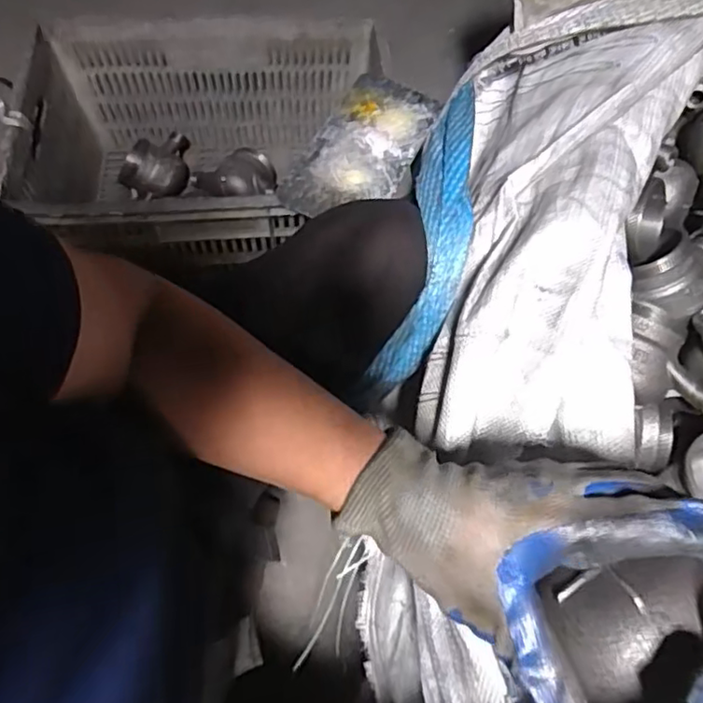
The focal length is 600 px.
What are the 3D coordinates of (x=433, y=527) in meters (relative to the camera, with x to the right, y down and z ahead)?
(0.038, 0.077, 0.284)

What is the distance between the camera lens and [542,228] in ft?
1.35

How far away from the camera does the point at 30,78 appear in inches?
28.42

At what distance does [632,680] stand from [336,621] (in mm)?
413

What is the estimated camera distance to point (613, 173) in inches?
17.06

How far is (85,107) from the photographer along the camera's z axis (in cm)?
88.0

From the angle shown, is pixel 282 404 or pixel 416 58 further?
pixel 416 58

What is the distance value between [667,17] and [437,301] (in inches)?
13.11

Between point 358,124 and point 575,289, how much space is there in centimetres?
40.2

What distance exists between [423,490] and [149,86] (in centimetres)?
79.7

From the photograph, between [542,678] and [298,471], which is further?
[298,471]

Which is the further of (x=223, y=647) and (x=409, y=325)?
(x=409, y=325)

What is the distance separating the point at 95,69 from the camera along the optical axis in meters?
0.81

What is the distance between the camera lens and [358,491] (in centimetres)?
29.9

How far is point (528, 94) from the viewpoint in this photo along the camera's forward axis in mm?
556

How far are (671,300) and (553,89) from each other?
22.1cm

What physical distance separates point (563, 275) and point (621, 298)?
56 mm

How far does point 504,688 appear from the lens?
0.35 meters

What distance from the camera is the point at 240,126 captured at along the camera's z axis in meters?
0.92

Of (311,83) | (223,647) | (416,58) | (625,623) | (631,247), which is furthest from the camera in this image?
(416,58)

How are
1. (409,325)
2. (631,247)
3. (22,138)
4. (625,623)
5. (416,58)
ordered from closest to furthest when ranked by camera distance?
(625,623), (409,325), (631,247), (22,138), (416,58)

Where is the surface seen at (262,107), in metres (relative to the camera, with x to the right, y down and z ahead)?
(-0.137, -0.382, 0.896)

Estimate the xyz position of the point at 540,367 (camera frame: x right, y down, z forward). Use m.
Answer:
(0.125, 0.008, 0.398)
